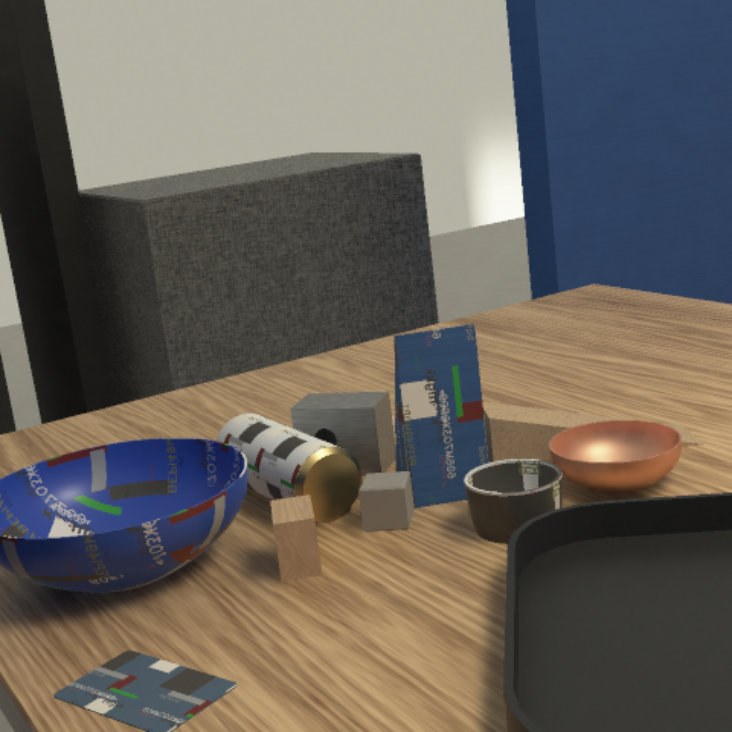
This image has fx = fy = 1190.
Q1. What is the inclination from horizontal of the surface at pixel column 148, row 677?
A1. 0 deg

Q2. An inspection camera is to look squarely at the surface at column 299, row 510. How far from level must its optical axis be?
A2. 90 deg

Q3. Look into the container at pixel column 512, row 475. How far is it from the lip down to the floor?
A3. 3.3 centimetres

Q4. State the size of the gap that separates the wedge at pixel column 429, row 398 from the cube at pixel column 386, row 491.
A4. 0.7 centimetres

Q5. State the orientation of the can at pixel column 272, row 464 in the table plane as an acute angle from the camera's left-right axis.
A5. 57 deg

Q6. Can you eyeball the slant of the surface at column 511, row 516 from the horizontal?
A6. 85 deg

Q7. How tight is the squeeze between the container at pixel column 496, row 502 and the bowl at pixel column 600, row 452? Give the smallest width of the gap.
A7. 2.0 centimetres

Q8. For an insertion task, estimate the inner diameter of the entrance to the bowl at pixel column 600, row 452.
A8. 8.7 centimetres

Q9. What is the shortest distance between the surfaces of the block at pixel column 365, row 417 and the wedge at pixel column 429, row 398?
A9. 0.8 centimetres

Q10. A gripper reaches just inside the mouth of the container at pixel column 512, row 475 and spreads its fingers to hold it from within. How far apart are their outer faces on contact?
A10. 5.8 centimetres

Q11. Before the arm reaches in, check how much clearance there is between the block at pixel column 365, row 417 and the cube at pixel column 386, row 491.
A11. 7.7 centimetres

